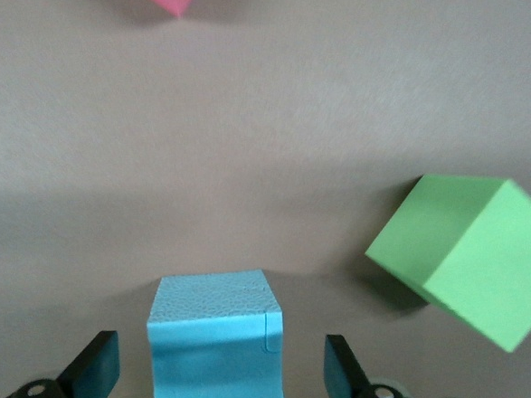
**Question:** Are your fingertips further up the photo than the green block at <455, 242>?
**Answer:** No.

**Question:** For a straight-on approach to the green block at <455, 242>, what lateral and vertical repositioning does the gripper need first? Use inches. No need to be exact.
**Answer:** Right: 4 in; up: 2 in.

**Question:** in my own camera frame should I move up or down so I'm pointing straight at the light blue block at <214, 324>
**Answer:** Up.

